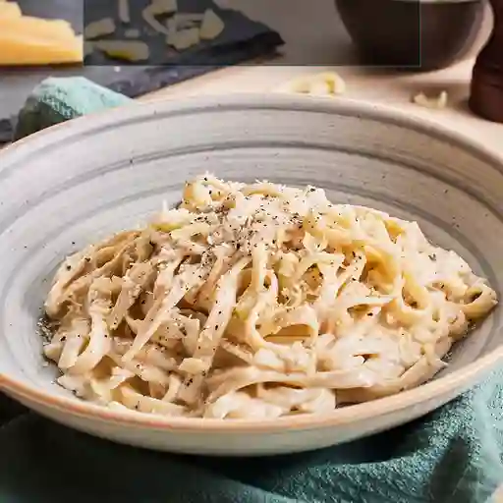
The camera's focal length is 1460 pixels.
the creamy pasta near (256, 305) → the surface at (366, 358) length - 4.7 centimetres
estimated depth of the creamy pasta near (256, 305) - 56.3 centimetres
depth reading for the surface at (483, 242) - 61.5 centimetres
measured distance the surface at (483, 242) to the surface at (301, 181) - 10.0 centimetres
